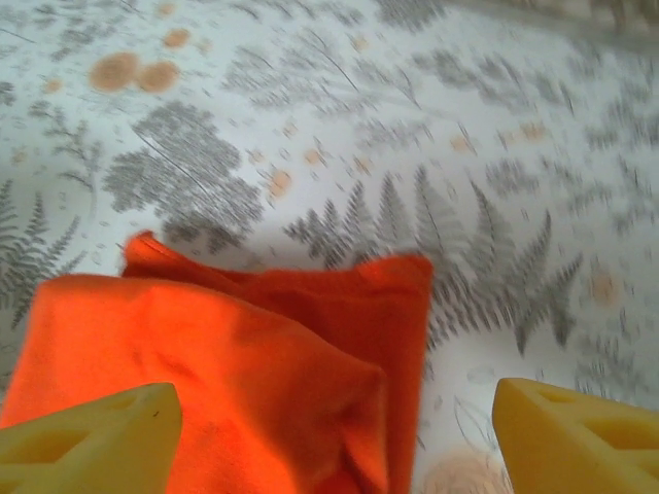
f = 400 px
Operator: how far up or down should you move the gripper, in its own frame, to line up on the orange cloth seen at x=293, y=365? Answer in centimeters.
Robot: 2.6 centimeters down
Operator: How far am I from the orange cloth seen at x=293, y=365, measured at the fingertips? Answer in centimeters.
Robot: 5.1 centimeters
